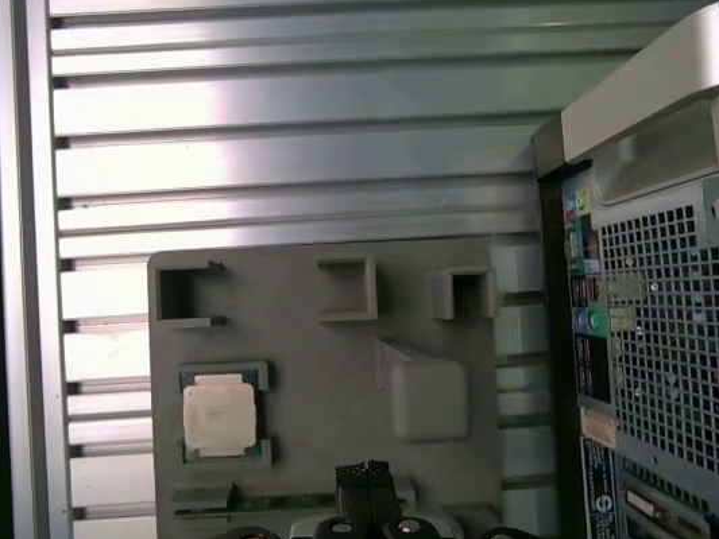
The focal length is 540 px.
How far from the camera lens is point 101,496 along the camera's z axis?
0.328 meters

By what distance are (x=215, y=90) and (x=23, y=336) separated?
201mm

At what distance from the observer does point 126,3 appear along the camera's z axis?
346 mm

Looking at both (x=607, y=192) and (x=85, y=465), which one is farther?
(x=85, y=465)

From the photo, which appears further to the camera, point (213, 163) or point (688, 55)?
point (213, 163)

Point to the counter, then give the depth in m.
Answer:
[293, 152], 0.349 m

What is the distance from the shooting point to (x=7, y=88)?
0.337 meters

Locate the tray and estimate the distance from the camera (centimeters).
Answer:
[306,351], 33.6 centimeters

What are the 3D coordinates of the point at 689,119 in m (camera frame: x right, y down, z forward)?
(0.139, -0.063, 0.231)

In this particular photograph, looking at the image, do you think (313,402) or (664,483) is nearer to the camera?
(664,483)

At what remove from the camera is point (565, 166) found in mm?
309

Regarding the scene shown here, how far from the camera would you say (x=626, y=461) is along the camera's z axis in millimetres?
288

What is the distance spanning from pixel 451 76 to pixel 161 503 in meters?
0.332

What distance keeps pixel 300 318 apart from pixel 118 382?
125 millimetres

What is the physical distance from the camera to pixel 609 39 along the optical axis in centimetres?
36.8

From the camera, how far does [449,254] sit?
348 millimetres

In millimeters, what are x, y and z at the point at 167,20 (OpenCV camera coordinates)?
(-126, -164, 348)

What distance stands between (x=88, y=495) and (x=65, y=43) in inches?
11.57

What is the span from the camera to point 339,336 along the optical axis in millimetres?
338
